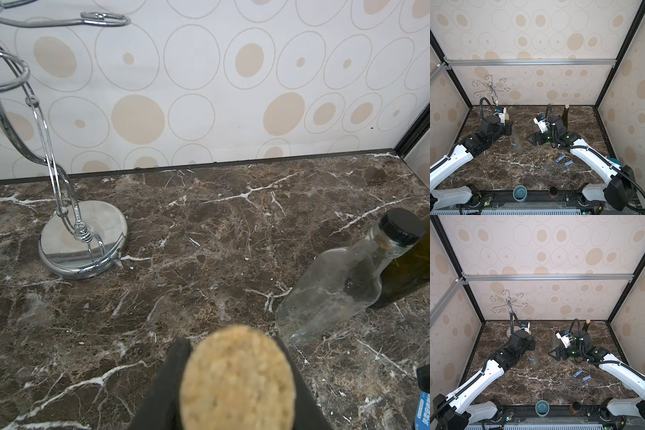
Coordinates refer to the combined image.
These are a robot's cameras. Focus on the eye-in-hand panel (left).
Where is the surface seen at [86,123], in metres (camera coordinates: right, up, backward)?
(-0.256, 0.172, -0.492)

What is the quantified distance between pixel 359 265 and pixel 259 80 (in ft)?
1.380

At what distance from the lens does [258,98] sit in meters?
0.528

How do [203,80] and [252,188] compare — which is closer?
[203,80]

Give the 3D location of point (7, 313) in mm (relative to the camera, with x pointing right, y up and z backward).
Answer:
(-307, -137, -371)

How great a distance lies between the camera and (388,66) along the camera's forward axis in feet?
1.731

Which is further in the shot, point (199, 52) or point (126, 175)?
point (126, 175)

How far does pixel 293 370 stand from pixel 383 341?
42.7 centimetres

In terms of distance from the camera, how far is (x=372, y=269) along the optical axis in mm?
208

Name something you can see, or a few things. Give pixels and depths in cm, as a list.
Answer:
- cork (238,375): 6.0 cm

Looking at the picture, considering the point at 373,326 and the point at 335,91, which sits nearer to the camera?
the point at 373,326

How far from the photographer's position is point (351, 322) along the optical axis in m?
0.398

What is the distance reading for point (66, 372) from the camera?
1.097 feet

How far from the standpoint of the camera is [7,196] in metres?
0.491

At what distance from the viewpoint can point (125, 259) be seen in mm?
434

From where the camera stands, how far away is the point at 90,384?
329mm

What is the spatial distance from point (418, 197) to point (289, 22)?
49.9 centimetres

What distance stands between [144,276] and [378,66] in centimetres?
64.7
